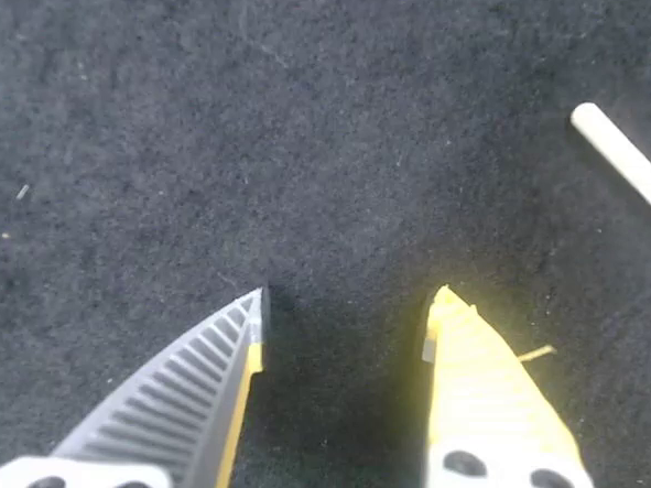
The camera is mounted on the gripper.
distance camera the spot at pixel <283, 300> About 12.7 cm
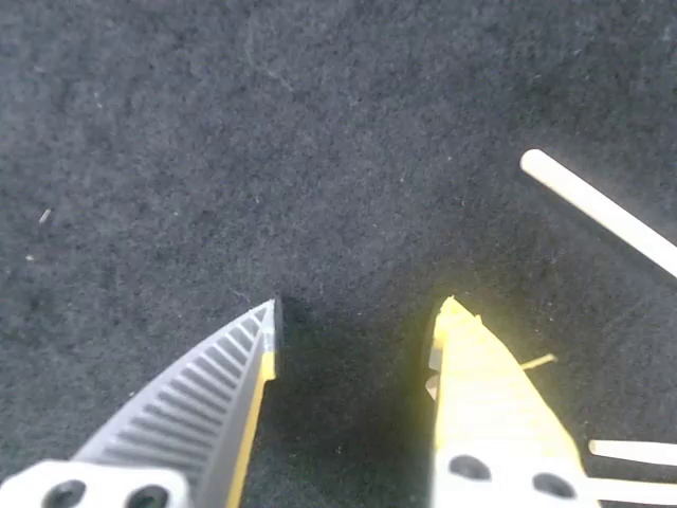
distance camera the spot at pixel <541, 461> About 7.6 cm
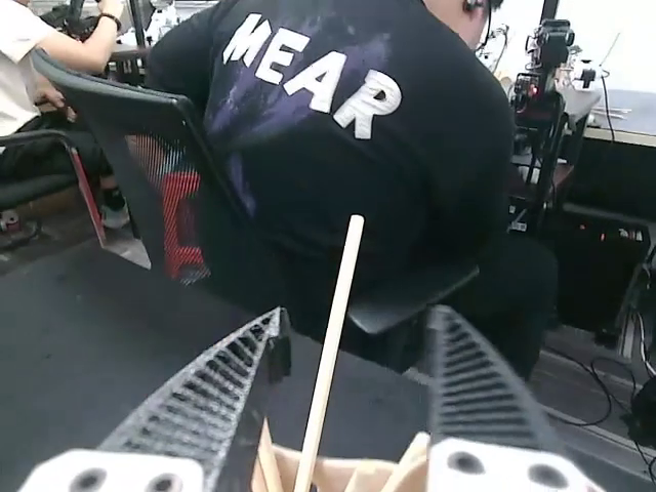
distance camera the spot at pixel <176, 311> About 50.8 cm
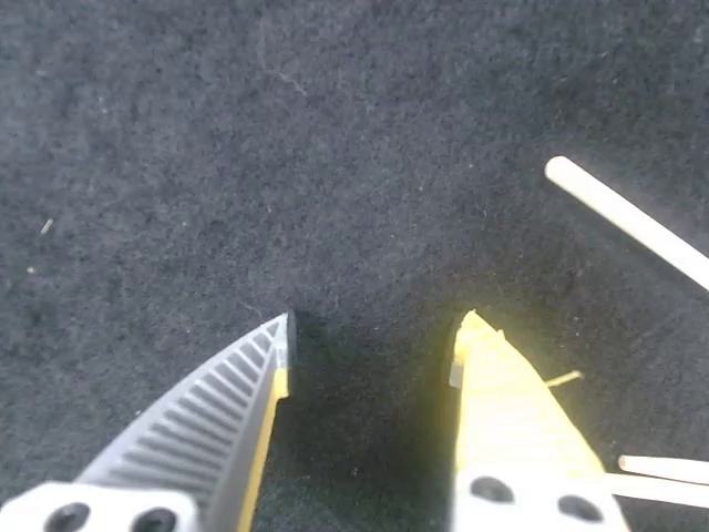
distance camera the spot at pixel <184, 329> About 12.5 cm
